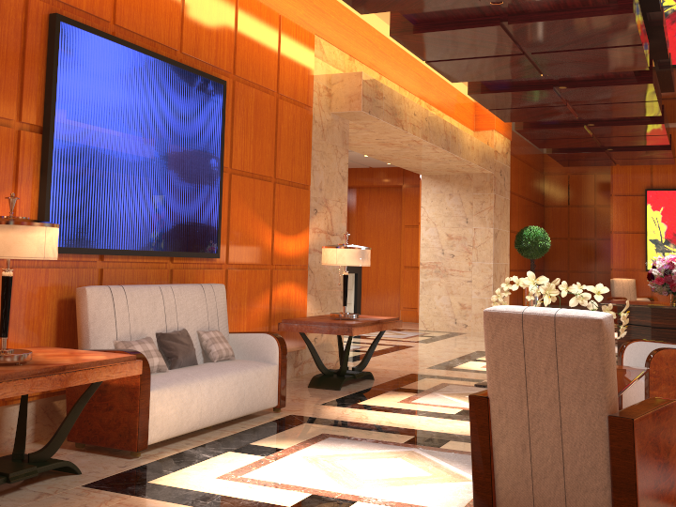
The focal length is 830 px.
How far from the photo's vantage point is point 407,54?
11.1 metres

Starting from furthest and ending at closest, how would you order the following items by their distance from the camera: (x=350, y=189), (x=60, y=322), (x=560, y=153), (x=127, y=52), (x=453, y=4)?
1. (x=350, y=189)
2. (x=560, y=153)
3. (x=453, y=4)
4. (x=127, y=52)
5. (x=60, y=322)

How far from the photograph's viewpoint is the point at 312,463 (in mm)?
4766

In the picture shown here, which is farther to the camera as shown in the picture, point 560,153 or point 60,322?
point 560,153

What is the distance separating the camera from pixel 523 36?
7699 mm

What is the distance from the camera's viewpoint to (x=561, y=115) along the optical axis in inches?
463

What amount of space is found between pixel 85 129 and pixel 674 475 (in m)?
3.79

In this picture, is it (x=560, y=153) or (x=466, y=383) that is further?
(x=560, y=153)

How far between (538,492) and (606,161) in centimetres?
1420

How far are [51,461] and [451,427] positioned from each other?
2842 mm

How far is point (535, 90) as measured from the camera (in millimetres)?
10107

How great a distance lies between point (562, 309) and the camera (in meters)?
3.43

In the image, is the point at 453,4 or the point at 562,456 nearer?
the point at 562,456

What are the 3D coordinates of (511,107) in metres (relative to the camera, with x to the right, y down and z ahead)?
(2.34, -1.97, 11.21)

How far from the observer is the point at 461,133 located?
12.4 metres

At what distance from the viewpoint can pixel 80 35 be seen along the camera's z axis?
5092 millimetres

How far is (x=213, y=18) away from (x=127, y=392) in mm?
3297

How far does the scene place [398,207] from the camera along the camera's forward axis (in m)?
16.9

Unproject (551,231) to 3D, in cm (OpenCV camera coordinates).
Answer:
(527, -56, 2079)

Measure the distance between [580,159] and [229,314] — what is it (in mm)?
11228

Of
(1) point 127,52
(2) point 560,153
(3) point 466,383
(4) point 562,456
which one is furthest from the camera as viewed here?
(2) point 560,153

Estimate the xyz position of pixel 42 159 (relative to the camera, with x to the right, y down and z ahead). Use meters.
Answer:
(-1.77, -0.56, 4.89)

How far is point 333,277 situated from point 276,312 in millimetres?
1438
